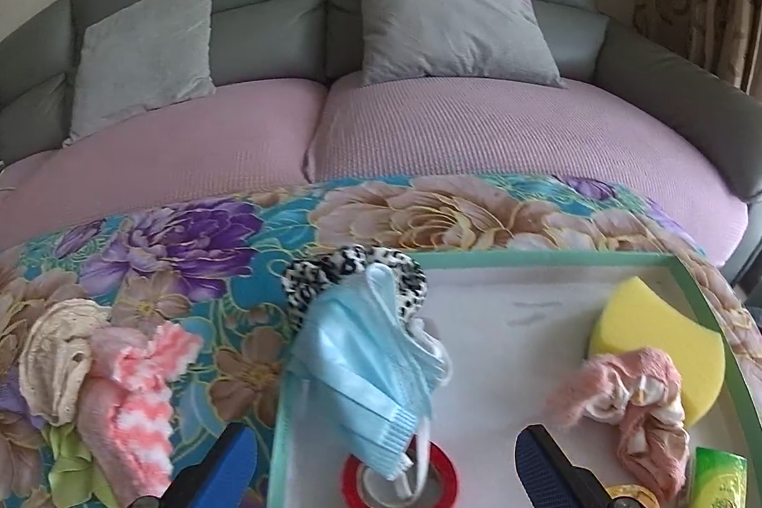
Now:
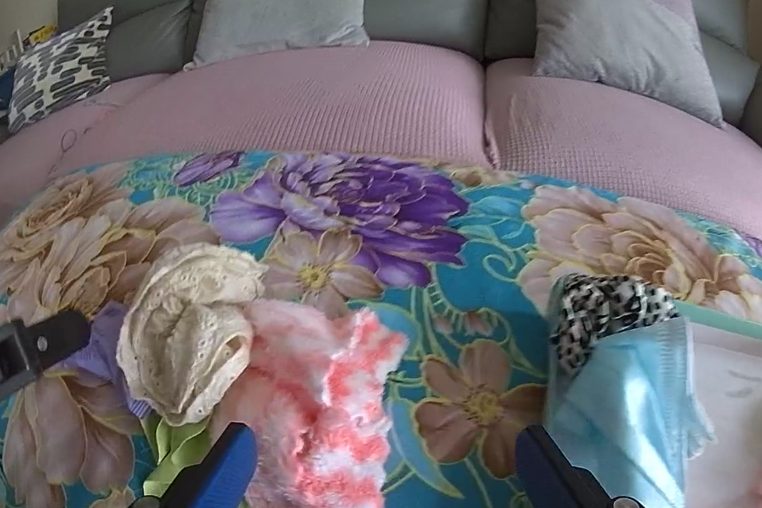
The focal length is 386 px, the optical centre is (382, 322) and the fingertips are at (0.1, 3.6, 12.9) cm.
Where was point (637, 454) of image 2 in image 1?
[339, 383]
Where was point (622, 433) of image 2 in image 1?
[322, 368]
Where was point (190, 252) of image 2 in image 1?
[52, 307]
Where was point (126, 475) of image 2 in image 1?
[39, 476]
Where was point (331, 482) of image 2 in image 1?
[130, 433]
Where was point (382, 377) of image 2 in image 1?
[182, 368]
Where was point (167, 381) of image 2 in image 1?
[49, 395]
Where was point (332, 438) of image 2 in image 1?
[130, 405]
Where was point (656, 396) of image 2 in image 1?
[365, 334]
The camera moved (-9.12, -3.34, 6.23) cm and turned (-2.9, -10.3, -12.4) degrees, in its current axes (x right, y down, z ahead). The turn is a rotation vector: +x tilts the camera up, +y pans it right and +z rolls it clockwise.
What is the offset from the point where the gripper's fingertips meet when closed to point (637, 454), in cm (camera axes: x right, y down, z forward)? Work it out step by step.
Match in image 1: (339, 383)
Lens distortion: too large to triangulate
Depth by eye ≈ 11.7 cm
Right of the camera ≈ 9.7 cm
Down from the camera ≈ 5.0 cm
Offset = (right, down, depth) - fingertips = (9.7, 5.0, 11.7) - (0.1, 3.6, 12.9) = (9.6, 1.4, -1.2) cm
Would closing now pinch that exact spot? no
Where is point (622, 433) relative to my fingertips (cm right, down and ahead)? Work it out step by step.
Match in image 1: (322, 368)
Lens distortion: too large to triangulate
Depth by eye ≈ 12.2 cm
Right of the camera ≈ 9.1 cm
Down from the camera ≈ 4.2 cm
Offset = (right, down, depth) - fingertips = (9.1, 4.2, 12.2) - (0.1, 3.6, 12.9) = (9.0, 0.6, -0.7) cm
Would closing now pinch that exact spot? no
